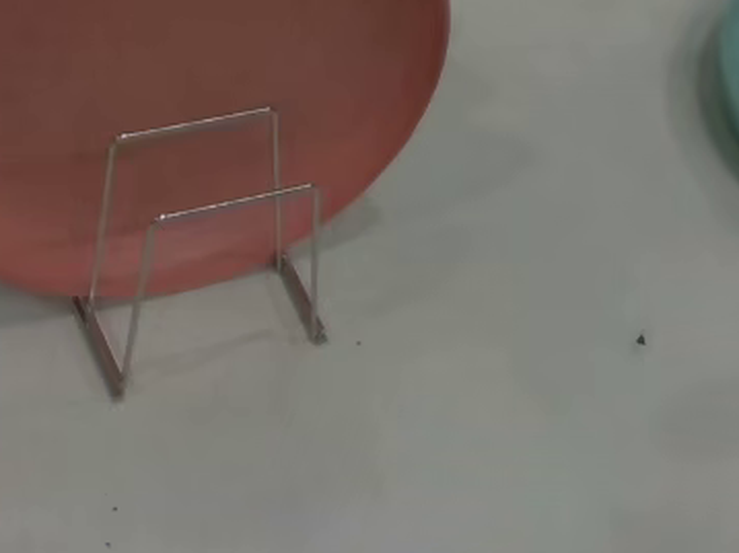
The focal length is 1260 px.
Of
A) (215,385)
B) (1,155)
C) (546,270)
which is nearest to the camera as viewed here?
(1,155)

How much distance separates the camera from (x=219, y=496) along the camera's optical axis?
1.547ft

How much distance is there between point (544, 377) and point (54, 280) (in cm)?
20.0

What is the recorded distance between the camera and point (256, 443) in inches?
19.14

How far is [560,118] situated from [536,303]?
109 mm

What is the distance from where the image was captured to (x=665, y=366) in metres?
0.533

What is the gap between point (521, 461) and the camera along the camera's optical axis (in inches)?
19.58

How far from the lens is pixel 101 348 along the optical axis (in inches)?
19.62

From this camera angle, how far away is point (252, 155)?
500mm

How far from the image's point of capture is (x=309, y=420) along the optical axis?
0.495m

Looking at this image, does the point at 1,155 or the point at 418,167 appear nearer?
the point at 1,155

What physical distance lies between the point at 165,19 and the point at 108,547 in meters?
0.187

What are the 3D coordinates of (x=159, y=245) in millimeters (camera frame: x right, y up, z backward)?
(-83, 12, -508)

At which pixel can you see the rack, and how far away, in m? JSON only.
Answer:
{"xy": [239, 202], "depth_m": 0.510}

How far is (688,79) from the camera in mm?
633

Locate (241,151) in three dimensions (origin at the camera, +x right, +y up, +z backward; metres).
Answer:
(-0.049, 0.048, -0.495)

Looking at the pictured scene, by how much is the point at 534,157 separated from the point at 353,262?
10.8cm

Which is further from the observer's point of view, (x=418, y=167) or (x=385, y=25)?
(x=418, y=167)
